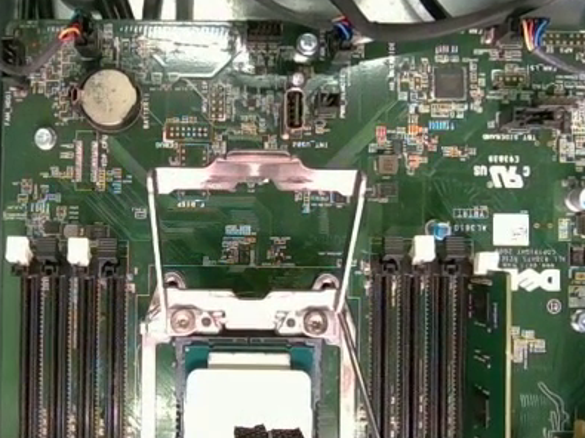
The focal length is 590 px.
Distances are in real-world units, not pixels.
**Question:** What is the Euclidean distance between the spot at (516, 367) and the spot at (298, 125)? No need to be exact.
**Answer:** The distance is about 117 millimeters.

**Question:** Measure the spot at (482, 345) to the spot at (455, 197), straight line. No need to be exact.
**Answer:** ~53 millimeters

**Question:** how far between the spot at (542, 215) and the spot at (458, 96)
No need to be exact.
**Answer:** Around 53 millimeters, point to point.

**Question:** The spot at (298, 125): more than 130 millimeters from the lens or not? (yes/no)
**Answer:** yes

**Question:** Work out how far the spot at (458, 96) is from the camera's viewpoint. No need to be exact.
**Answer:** Estimated at 220 millimeters.

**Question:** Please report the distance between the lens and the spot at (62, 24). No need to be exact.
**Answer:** That's 206 millimeters.

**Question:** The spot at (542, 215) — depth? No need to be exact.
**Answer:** It's about 221 millimeters away.

